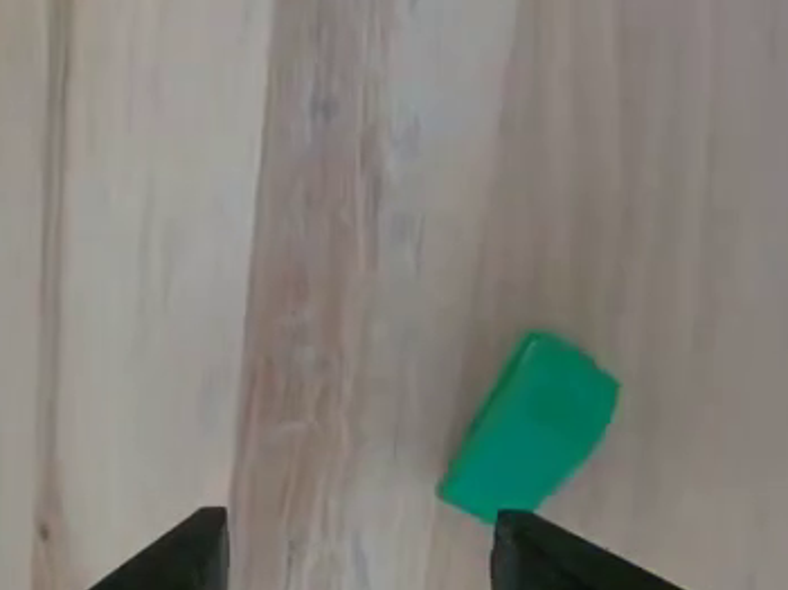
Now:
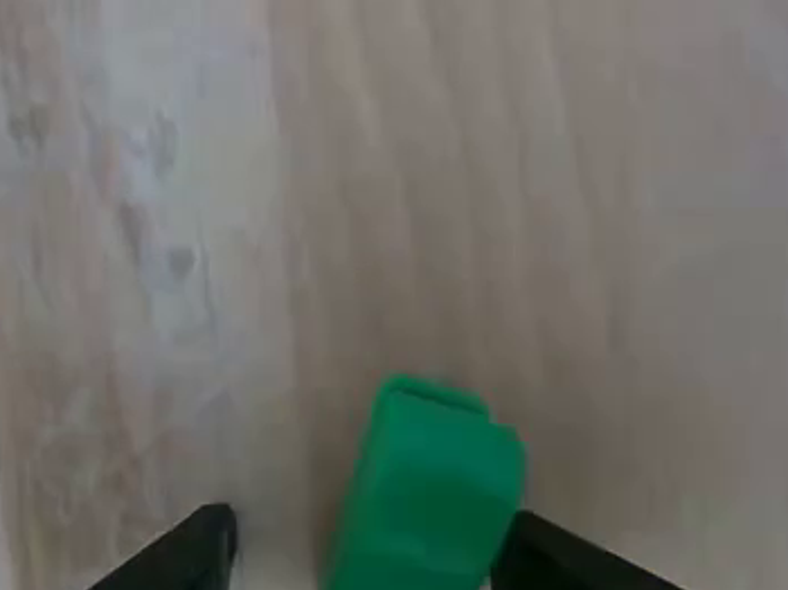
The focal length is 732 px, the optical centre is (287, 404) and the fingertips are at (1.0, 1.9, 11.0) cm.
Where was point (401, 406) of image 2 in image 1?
[536, 353]
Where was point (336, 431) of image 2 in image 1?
[485, 356]
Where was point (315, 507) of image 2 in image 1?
[457, 409]
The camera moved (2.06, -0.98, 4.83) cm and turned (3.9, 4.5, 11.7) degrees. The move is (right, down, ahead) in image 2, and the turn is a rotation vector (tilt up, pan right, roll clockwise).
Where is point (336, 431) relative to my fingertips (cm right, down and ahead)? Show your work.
Same point in image 1: (485, 356)
Lens distortion: small
Corrected for the turn = (485, 356) rotated by (-3.9, -4.5, -11.7) degrees = (416, 373)
Parallax in x = 416 - 336 = 80 px
Pixels from centre = 416 - 287 = 129 px
Depth = (focal length * move right - pixels from centre * move ahead) / parallax = (732 * 2.06 - 129 * 4.83) / 80 = (1507.92 - 623.07) / 80 = 884.85 / 80 = 11.1 cm
Right of the camera = (x - centre x) * depth / focal length = (336 - 287) * 11.1 / 732 = 0.7 cm
Down from the camera = (y - centre y) * depth / focal length = (431 - 404) * 11.1 / 732 = 0.4 cm
From the fingertips = (right, down, depth) - fingertips = (0.7, 0.4, 11.1) - (1.0, 1.9, 11.0) = (-0.3, -1.5, 0.1) cm
Would closing now pinch that exact spot? maybe
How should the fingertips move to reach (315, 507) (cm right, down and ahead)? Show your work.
Same point in image 1: (457, 409)
Lens distortion: small
Corrected for the turn = (457, 409) rotated by (-3.9, -4.5, -11.7) degrees = (400, 430)
Parallax in x = 400 - 315 = 85 px
Pixels from centre = 400 - 287 = 113 px
Depth = (focal length * move right - pixels from centre * move ahead) / parallax = (732 * 2.06 - 113 * 4.83) / 85 = (1507.92 - 545.79) / 85 = 962.13 / 85 = 11.3 cm
Right of the camera = (x - centre x) * depth / focal length = (315 - 287) * 11.3 / 732 = 0.4 cm
Down from the camera = (y - centre y) * depth / focal length = (507 - 404) * 11.3 / 732 = 1.6 cm
From the fingertips = (right, down, depth) - fingertips = (0.4, 1.6, 11.3) - (1.0, 1.9, 11.0) = (-0.6, -0.3, 0.3) cm
Would closing now pinch that exact spot? yes
